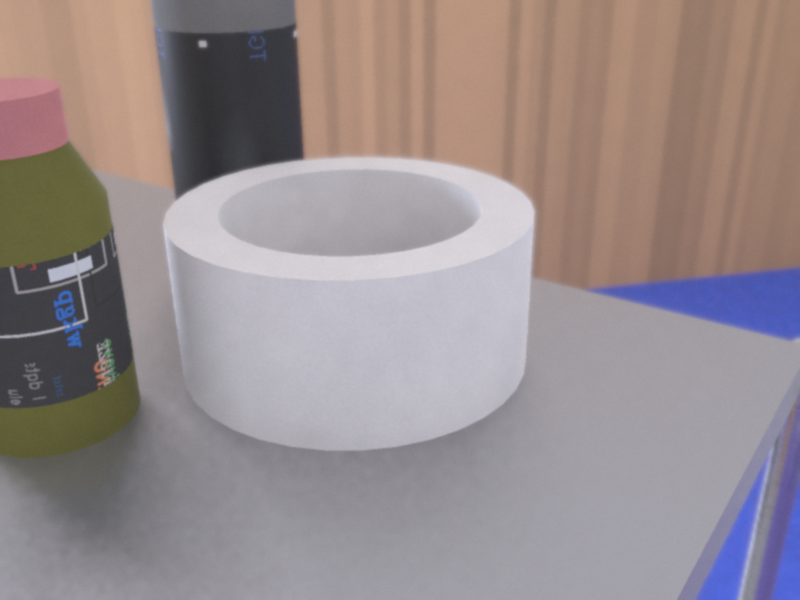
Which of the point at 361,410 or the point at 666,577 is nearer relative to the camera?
the point at 666,577

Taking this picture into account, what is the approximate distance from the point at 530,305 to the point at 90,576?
0.171 m

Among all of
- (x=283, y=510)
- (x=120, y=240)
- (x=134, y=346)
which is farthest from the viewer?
(x=120, y=240)

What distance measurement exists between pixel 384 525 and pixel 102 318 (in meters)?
0.088

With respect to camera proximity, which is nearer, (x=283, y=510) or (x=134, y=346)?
(x=283, y=510)

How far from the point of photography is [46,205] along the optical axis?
0.197 metres

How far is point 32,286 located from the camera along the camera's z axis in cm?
19.9

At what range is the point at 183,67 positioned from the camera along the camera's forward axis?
0.937ft

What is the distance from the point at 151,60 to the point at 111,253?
3189mm

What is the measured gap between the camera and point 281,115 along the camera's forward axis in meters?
0.299

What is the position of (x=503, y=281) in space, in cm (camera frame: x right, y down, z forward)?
(2.7, -0.5, 22.1)

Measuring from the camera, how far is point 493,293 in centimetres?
21.9

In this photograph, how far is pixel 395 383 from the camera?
0.698 ft

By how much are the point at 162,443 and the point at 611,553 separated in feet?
0.381

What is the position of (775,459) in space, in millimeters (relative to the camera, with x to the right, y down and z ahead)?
(125, 53, 284)

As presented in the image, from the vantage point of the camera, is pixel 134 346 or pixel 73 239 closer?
pixel 73 239

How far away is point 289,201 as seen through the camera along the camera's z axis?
279 millimetres

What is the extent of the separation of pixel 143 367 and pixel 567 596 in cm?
14.7

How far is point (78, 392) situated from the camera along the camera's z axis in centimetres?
21.5

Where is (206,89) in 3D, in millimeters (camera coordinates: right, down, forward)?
(-65, -71, 286)

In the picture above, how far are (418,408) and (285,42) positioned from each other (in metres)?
0.145

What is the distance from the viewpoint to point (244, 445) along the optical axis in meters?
0.222

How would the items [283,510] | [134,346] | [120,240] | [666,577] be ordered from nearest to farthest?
1. [666,577]
2. [283,510]
3. [134,346]
4. [120,240]
